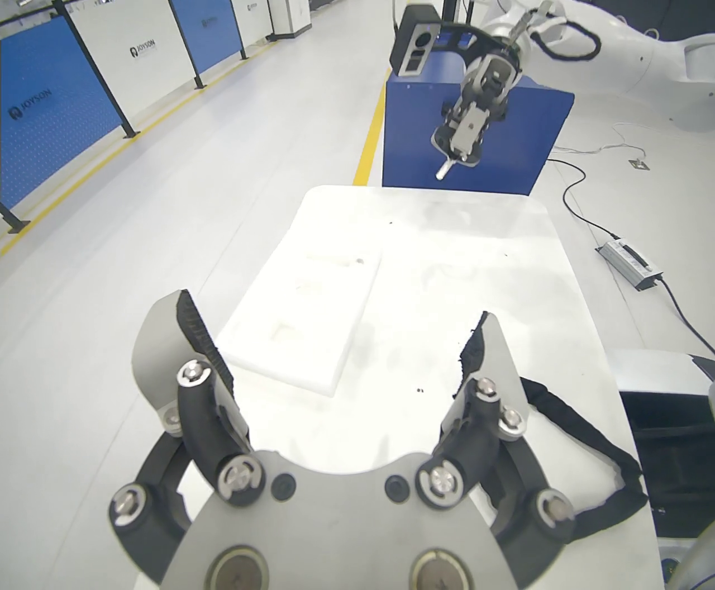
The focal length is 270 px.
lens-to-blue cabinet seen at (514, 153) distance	2 feet
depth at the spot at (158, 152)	8 feet
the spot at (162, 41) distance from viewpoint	9 feet
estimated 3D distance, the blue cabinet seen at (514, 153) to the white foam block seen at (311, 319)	2 feet
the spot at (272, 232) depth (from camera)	5 feet
